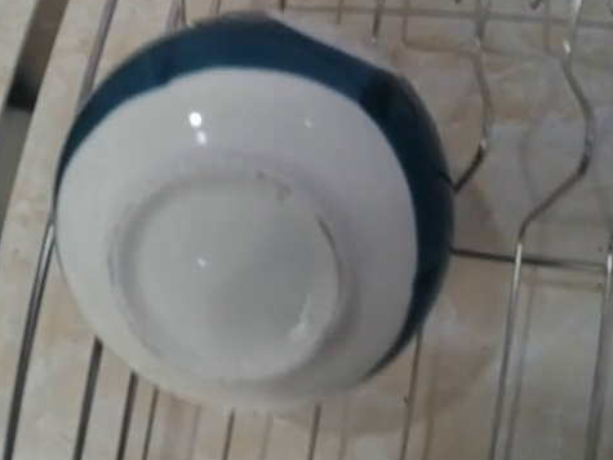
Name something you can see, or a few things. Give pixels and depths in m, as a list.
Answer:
- dish rack (3, 149): 0.172 m
- dark teal bowl (235, 265): 0.151 m

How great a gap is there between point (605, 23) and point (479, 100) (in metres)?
0.07

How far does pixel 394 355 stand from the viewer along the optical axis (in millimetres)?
173

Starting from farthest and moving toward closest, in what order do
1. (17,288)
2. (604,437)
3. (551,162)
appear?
1. (17,288)
2. (551,162)
3. (604,437)

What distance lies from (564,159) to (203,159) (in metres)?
0.16

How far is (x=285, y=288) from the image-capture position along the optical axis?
0.498 ft

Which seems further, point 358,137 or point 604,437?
point 604,437

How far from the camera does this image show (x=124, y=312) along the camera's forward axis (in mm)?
156

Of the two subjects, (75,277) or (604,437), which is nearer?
(75,277)

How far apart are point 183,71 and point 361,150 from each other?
45 mm

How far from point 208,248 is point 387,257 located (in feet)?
0.14

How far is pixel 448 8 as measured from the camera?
0.894 feet

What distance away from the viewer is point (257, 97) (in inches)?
5.68

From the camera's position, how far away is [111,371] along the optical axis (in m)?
0.27

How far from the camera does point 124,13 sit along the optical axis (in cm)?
30.9

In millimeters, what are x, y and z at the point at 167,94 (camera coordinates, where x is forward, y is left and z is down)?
(149, 32, -31)

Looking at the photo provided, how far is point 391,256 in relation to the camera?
0.506 ft

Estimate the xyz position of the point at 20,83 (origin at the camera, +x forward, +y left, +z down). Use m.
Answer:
(0.175, 0.082, -0.042)
